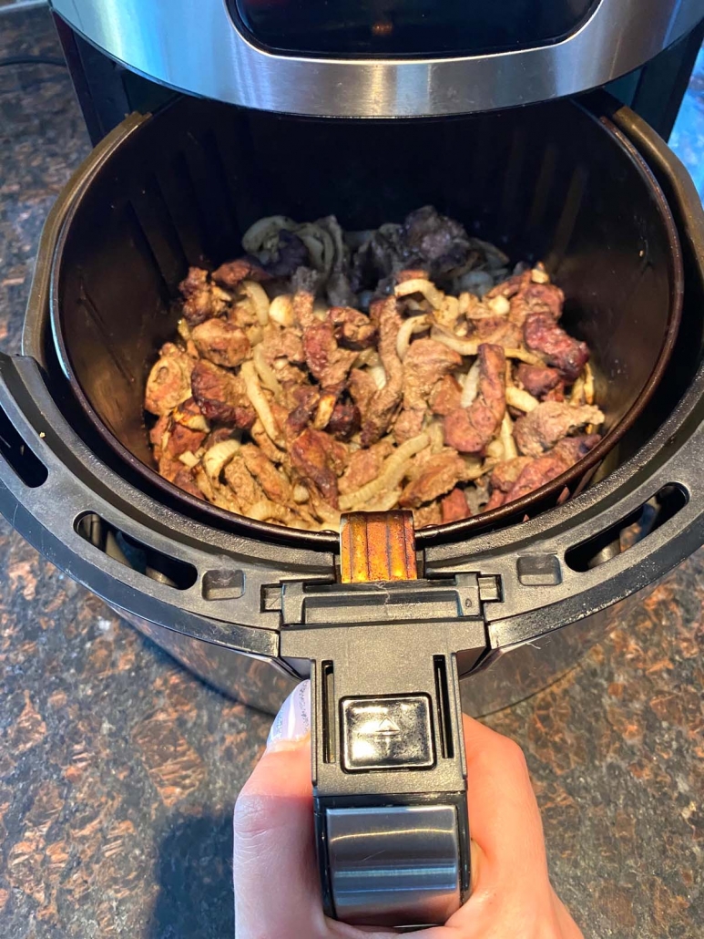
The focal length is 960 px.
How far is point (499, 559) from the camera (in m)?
0.233
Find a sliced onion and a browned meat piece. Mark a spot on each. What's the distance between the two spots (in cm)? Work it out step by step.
Sliced onion: pixel (387, 473), depth ≈ 33.8 cm
Browned meat piece: pixel (393, 377), depth ≈ 35.5 cm
Gap in the image plane ≈ 3.5 cm
Depth gap = 35.5 - 33.8 = 1.7 cm
Total distance = sqrt(gap in the image plane^2 + depth gap^2) = sqrt(3.5^2 + 1.7^2) = 3.9 cm
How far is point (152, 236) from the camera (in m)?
0.334
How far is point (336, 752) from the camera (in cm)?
21.1
